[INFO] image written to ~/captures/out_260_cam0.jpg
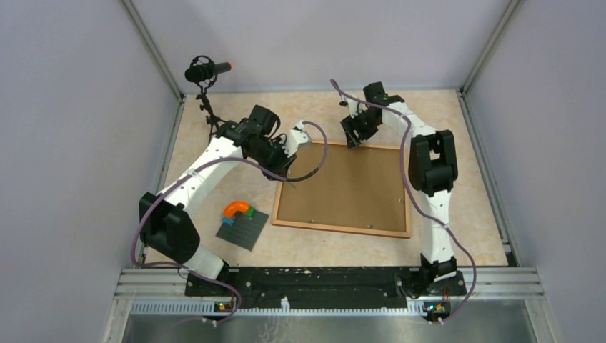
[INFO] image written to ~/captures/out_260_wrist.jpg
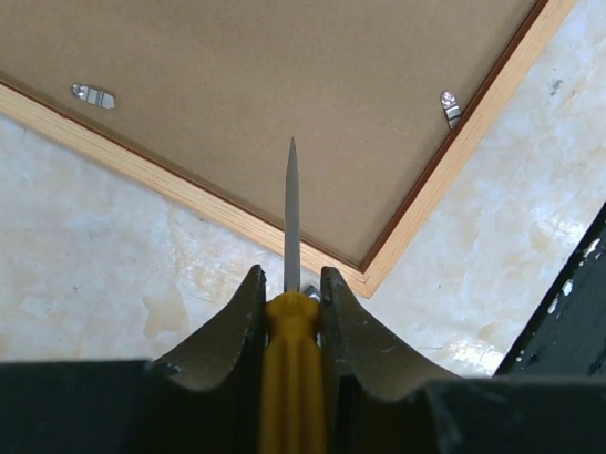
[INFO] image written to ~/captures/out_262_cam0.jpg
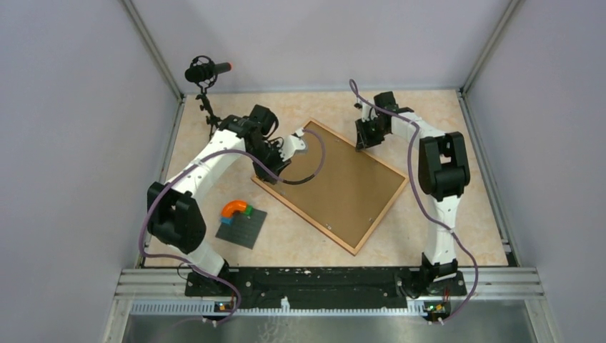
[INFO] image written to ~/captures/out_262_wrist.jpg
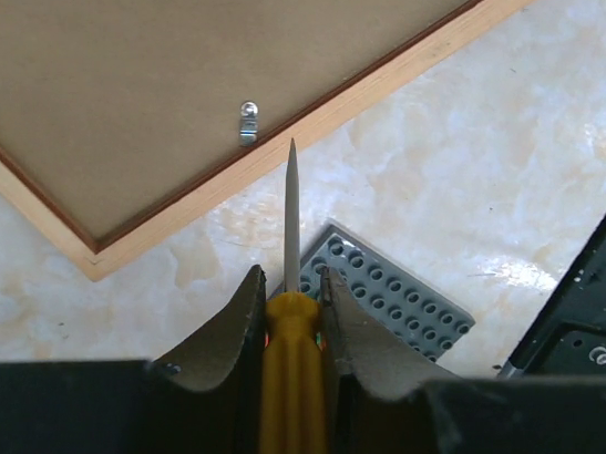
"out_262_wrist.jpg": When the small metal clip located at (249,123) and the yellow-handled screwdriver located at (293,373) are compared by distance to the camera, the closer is the yellow-handled screwdriver.
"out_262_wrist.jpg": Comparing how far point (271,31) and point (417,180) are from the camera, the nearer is point (271,31).
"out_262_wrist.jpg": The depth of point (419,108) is 26.3 centimetres.
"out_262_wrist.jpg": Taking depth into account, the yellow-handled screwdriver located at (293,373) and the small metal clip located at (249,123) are 17.3 centimetres apart.
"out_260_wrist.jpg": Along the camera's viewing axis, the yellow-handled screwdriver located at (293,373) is 9.6 centimetres out.
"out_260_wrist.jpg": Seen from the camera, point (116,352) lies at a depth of 31.8 centimetres.
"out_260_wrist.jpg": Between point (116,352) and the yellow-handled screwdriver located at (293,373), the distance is 25.9 centimetres.
